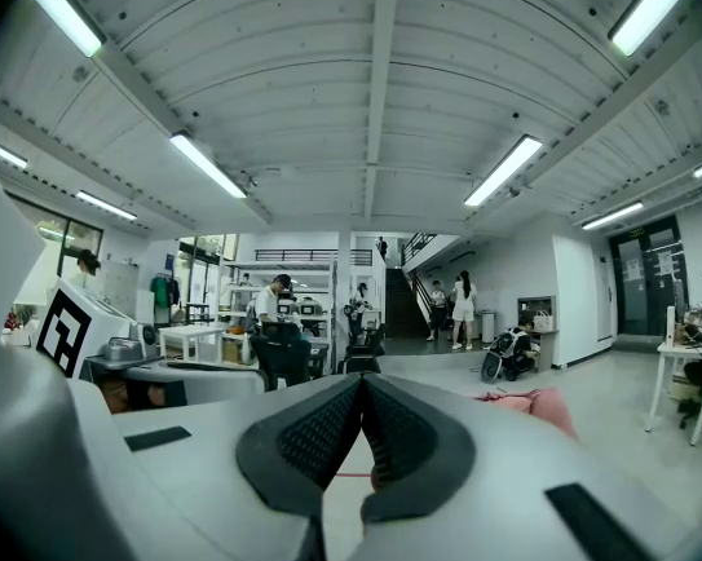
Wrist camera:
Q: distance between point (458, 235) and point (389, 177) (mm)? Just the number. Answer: 2037
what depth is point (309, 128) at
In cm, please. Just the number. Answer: 161.6
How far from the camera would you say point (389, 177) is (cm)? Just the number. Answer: 237.7
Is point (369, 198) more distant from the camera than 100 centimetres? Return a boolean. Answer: true
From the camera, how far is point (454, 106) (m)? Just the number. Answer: 1.221
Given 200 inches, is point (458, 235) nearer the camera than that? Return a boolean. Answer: true
